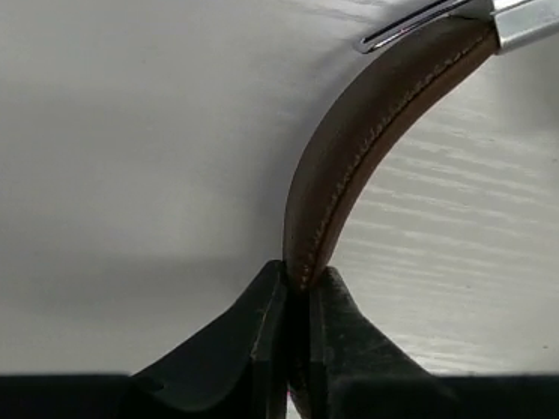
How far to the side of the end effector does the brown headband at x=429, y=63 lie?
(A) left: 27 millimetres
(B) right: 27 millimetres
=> B
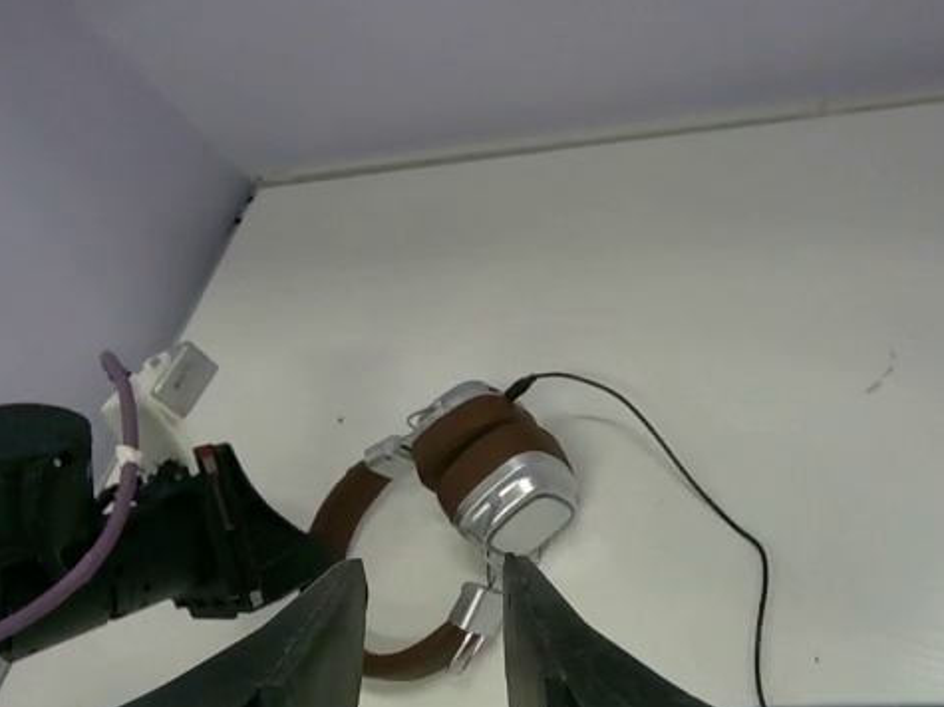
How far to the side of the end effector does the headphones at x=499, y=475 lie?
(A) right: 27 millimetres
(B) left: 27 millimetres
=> A
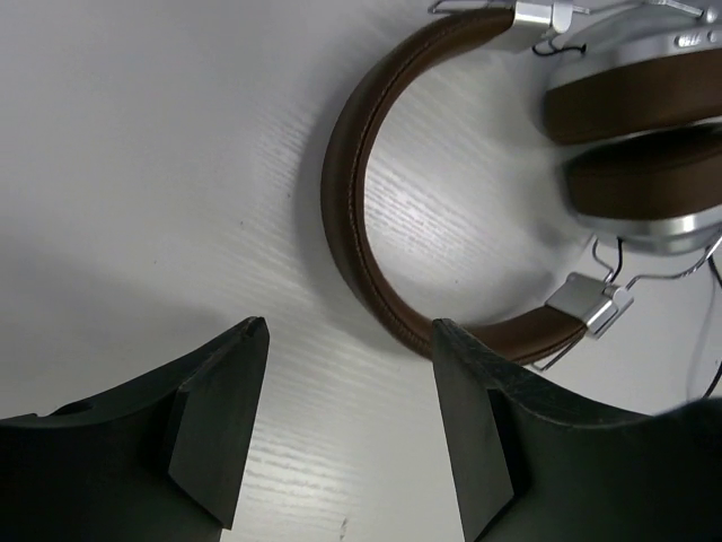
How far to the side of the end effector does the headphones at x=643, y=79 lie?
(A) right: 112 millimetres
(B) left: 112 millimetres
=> A
